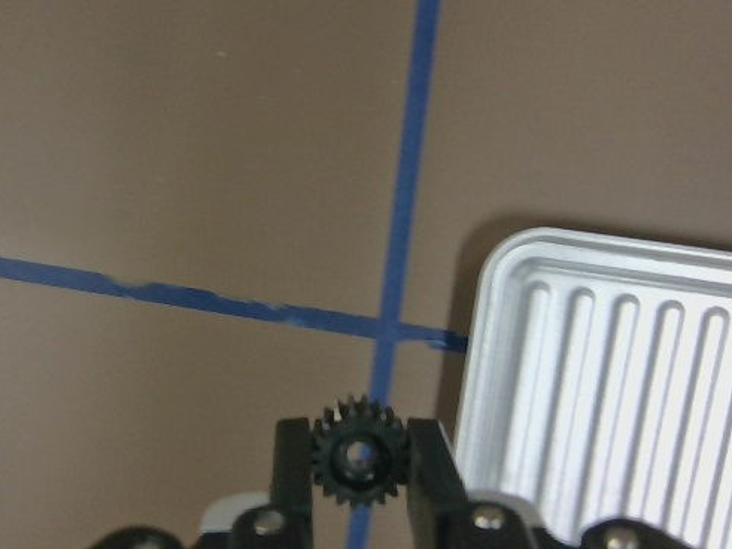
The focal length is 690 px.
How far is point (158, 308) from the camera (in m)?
0.328
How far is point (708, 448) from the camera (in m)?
0.316
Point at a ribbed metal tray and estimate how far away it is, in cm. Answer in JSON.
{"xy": [623, 382], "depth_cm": 31.6}
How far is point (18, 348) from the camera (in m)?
0.335
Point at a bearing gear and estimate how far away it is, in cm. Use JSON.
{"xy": [361, 445], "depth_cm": 14.9}
